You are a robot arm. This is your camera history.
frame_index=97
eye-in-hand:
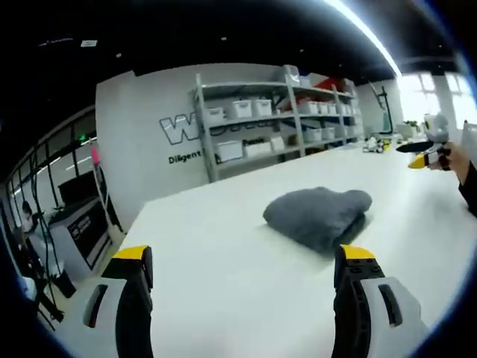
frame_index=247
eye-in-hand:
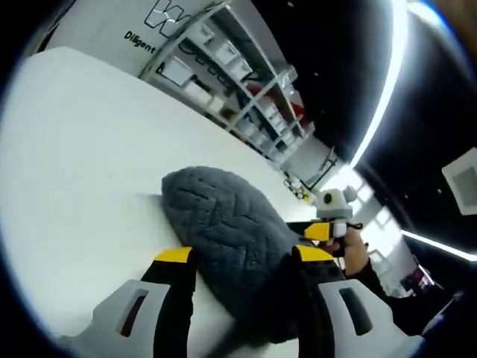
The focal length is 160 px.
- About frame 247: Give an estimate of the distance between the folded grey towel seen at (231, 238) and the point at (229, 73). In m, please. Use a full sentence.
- Measured point to point, the folded grey towel seen at (231, 238) and the point at (229, 73) are 2.09 m apart.
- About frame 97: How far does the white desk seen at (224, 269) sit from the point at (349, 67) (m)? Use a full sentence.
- Measured in 3D, the distance from the point at (349, 67) to the white desk seen at (224, 269) is 5.15 m.
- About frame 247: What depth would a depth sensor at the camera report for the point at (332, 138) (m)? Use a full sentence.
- The picture puts the point at (332, 138) at a depth of 4.73 m.
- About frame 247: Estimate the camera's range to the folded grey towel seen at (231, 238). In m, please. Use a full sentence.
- The distance between the lens and the folded grey towel seen at (231, 238) is 0.12 m.
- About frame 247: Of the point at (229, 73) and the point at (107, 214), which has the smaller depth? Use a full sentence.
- Between the point at (229, 73) and the point at (107, 214), the one more in the foreground is the point at (107, 214).
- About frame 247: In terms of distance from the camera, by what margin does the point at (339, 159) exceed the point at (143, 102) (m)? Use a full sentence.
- Taking the point at (143, 102) as the reference, the point at (339, 159) is farther away by 4.96 m.
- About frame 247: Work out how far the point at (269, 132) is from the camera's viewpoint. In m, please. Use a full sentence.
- The camera depth at the point at (269, 132) is 4.14 m.
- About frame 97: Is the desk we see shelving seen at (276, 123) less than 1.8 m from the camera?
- Nope.
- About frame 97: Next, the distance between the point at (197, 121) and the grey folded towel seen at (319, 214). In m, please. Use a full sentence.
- The distance from the point at (197, 121) to the grey folded towel seen at (319, 214) is 2.56 m.
